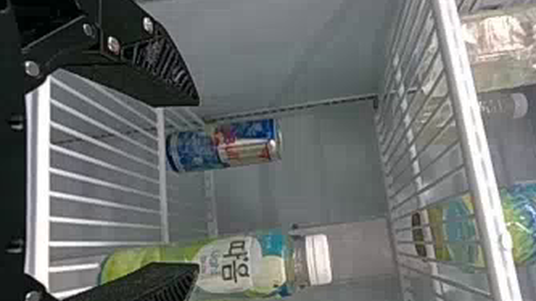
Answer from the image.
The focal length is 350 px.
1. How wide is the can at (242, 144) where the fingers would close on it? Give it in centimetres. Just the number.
4.7
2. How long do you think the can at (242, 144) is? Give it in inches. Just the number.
5.3
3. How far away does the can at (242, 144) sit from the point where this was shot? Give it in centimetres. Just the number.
40.6
